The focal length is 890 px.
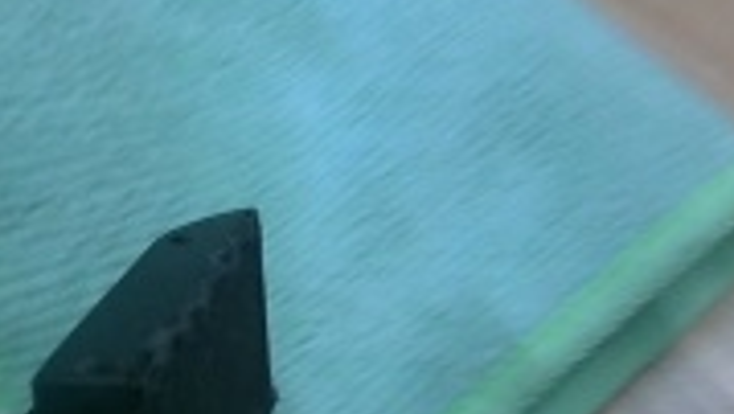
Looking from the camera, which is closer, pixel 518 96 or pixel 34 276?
pixel 34 276

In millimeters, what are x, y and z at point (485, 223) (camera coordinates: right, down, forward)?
(16, 2, 116)

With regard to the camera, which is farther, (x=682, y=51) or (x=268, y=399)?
(x=682, y=51)

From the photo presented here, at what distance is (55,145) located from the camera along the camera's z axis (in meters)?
0.11

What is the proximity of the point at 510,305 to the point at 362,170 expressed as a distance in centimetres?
2.7

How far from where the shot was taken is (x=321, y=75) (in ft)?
0.44

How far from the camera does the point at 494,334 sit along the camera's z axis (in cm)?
12.1

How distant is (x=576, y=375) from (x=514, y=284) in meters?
0.02

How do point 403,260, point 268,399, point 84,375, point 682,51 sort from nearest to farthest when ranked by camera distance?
point 84,375
point 268,399
point 403,260
point 682,51

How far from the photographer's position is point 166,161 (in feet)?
0.39

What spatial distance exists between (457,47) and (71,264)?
0.06 meters

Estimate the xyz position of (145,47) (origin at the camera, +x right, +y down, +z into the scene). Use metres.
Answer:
(-0.030, -0.022, 0.129)

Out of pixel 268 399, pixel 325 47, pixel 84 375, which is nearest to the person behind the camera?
pixel 84 375

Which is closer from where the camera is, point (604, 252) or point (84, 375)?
point (84, 375)

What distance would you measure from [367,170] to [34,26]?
4.5 centimetres

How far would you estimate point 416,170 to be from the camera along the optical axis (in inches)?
4.74

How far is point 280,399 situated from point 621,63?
6.6 cm

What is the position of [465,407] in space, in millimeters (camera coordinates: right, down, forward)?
(13, 27, 118)

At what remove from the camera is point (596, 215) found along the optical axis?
124mm

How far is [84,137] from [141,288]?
0.123ft

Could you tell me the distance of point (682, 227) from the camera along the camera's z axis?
119mm

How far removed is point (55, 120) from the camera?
0.361 ft

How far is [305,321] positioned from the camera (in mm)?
114
